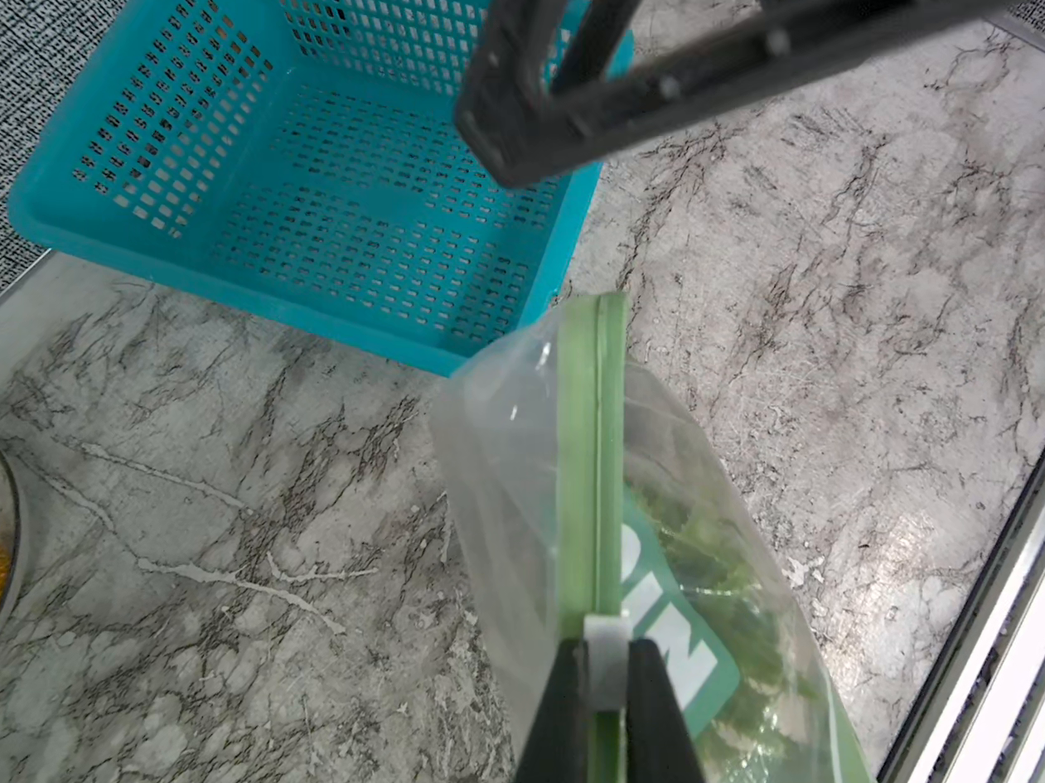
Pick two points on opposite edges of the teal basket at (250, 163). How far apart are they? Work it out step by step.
True size ~ 34.3 cm
Edge pixels: (93, 54), (584, 214)
Apparent size = sqrt((584 - 93)**2 + (214 - 54)**2) = 516 px
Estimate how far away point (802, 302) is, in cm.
42.3
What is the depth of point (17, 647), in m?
0.363
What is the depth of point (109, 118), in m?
0.375
